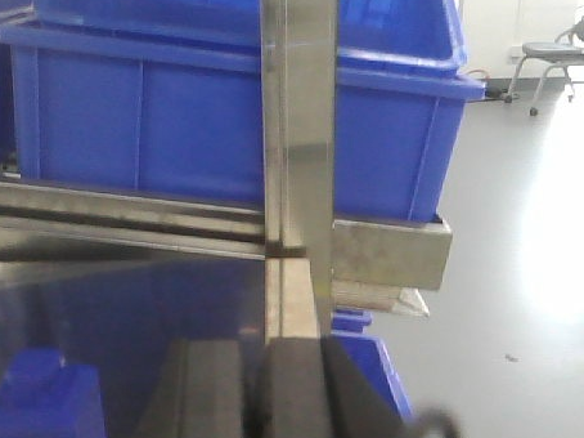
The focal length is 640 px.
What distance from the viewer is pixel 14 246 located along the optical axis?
59.6 cm

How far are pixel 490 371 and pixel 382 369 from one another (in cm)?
58.8

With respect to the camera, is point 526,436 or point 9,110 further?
point 526,436

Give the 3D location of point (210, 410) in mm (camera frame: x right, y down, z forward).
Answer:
(-12, 28, 94)

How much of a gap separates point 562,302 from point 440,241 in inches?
54.83

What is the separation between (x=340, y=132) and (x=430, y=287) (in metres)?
0.184

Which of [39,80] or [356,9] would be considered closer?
[39,80]

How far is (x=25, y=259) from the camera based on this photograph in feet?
1.964

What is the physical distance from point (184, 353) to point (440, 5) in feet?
2.218

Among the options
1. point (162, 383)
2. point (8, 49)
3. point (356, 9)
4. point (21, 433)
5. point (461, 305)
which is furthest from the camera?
point (461, 305)

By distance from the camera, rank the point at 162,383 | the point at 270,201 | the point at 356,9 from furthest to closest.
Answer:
the point at 356,9 → the point at 270,201 → the point at 162,383

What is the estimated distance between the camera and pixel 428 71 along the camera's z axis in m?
0.617

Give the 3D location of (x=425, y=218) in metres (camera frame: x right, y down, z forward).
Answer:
(0.136, -0.001, 0.668)

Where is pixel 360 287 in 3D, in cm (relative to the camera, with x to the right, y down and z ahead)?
(7.2, 7.2, 68.1)

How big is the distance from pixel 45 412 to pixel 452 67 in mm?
484

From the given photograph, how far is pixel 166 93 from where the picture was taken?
0.610 metres

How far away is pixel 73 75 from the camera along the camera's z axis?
60.1 centimetres

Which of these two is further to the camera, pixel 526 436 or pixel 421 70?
pixel 526 436

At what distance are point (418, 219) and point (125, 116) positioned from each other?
0.313 meters

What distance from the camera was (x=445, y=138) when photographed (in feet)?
2.104

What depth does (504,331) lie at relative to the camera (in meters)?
1.736

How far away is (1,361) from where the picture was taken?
0.434 m

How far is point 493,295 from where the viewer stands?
1916 mm
